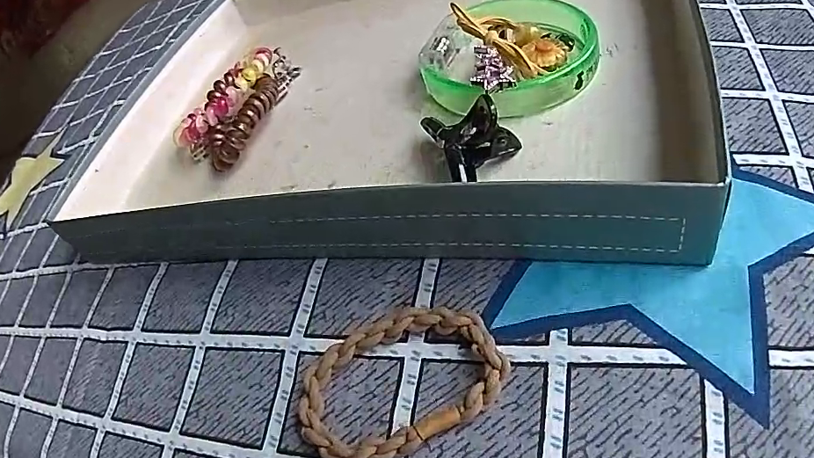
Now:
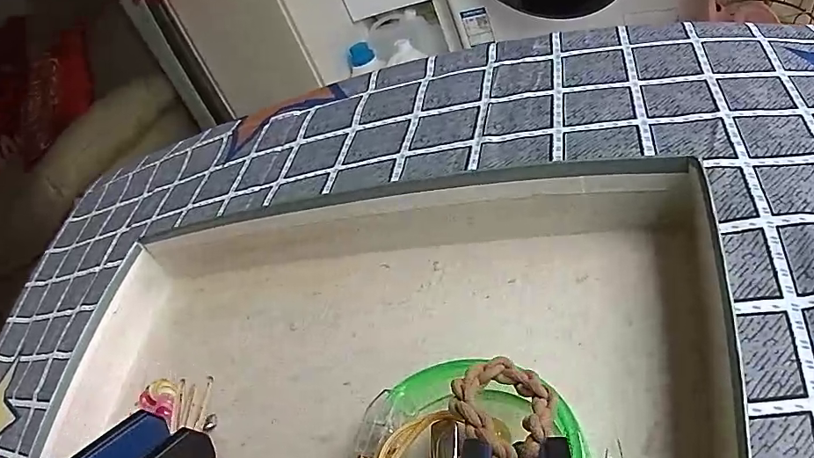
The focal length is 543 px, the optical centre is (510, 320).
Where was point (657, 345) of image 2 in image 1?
[638, 13]
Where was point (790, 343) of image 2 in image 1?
[731, 22]
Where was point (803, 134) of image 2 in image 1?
out of view
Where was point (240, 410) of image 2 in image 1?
[318, 67]
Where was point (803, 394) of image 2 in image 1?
[740, 42]
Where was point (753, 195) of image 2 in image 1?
out of view
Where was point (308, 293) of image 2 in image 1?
[377, 7]
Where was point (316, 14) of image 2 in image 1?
out of view
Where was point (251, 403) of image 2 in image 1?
[329, 61]
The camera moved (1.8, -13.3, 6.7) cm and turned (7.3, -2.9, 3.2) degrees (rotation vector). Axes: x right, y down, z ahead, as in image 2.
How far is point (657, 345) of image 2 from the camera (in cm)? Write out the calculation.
Match in image 1: (638, 13)
Lens distortion: too large to triangulate
Depth by eye: about 17.7 cm
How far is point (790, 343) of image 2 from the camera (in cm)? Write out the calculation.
Match in image 1: (731, 22)
Lens distortion: too large to triangulate
Depth by eye: about 16.7 cm
